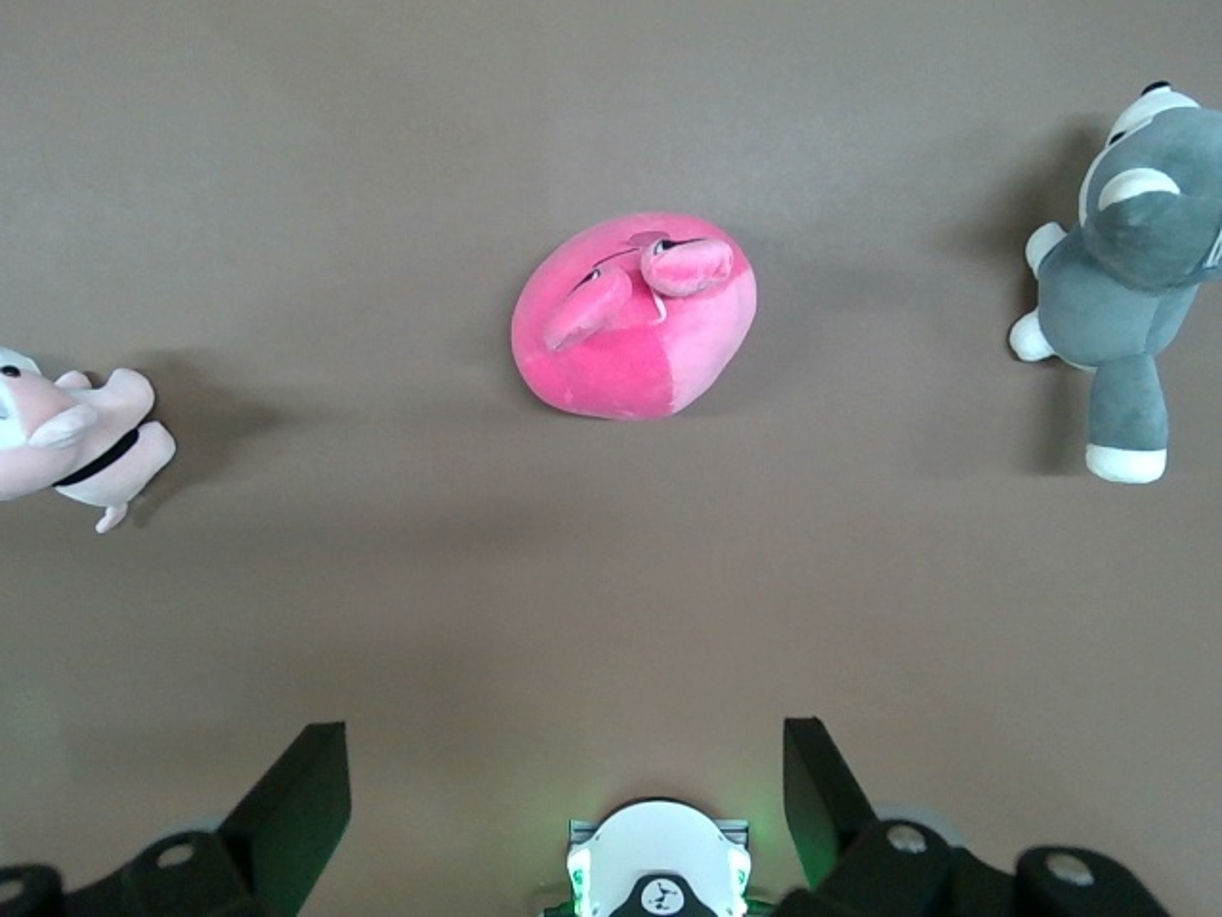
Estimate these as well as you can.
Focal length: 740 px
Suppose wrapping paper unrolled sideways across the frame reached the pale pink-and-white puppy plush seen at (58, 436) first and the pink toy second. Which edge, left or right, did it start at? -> left
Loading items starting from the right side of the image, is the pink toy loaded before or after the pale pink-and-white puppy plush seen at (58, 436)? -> before
